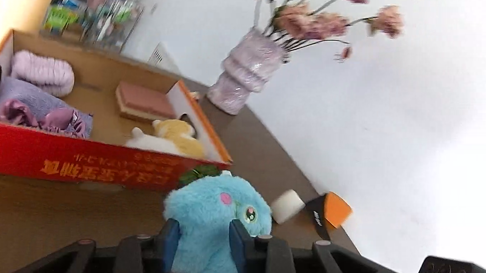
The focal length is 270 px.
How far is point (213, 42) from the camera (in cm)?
117.6
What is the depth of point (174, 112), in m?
0.470
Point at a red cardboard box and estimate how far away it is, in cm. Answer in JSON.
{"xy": [29, 149], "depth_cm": 21.1}
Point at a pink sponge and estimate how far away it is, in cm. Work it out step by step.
Position in the image: (143, 99)
Edge pixels: (115, 96), (176, 113)
Size in the image = sqrt((176 - 115)**2 + (113 - 96)**2) = 63 px
True size ~ 11.1 cm
Distance = focal length * true size / size in the image = 270 * 11.1 / 63 = 47.6 cm
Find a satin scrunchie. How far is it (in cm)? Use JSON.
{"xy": [59, 118], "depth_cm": 25.4}
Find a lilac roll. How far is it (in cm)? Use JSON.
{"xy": [43, 70], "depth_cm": 31.5}
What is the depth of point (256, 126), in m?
0.820
